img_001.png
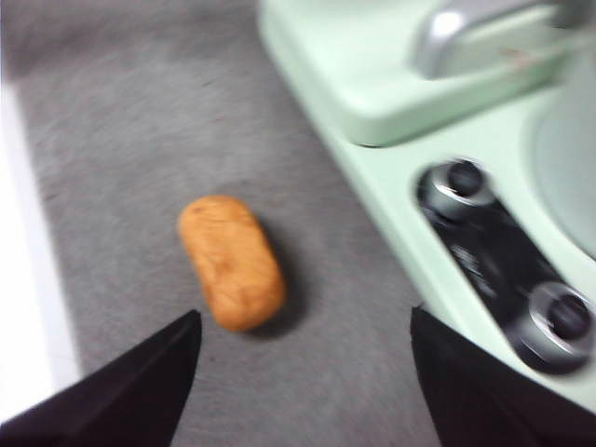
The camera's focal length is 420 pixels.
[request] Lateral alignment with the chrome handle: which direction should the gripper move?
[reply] right
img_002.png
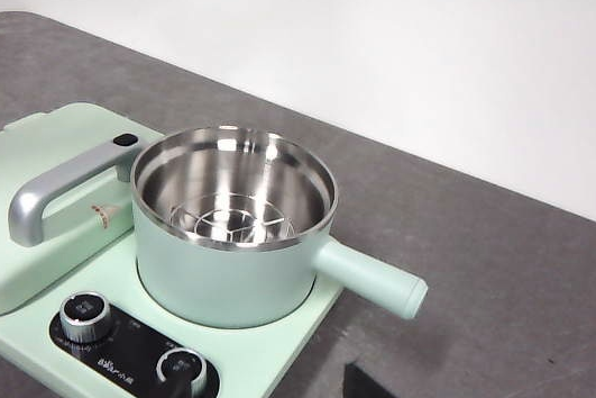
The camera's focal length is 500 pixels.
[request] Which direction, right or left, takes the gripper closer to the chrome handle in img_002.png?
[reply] left
